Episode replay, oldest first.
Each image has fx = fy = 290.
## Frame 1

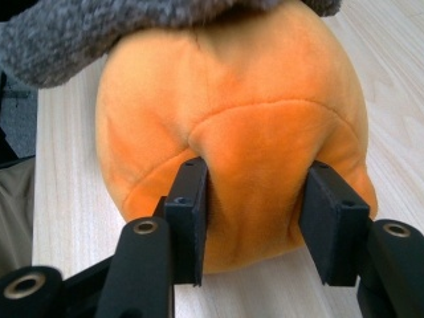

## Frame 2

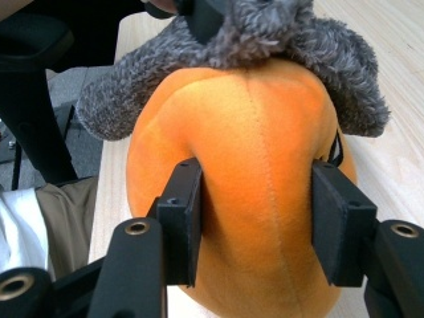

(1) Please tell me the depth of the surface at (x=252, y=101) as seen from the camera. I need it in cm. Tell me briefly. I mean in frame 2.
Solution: About 8.5 centimetres from the camera.
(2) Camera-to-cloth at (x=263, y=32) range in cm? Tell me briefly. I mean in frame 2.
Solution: About 9.8 centimetres.
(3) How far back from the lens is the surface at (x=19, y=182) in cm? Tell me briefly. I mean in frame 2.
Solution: 117.1 centimetres or so.
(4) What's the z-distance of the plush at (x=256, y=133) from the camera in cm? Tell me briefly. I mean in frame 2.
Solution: 8.4 centimetres, roughly.
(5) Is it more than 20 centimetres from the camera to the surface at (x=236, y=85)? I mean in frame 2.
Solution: No.
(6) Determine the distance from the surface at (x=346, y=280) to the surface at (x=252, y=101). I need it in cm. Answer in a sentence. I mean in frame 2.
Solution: It's about 5.6 centimetres.
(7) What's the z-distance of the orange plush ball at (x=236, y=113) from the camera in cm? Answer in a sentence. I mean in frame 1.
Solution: That's 8.0 centimetres.
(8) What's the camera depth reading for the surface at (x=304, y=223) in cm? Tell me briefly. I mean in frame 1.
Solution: Looks like 9.0 centimetres.
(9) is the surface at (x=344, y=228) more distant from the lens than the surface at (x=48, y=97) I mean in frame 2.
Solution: No.
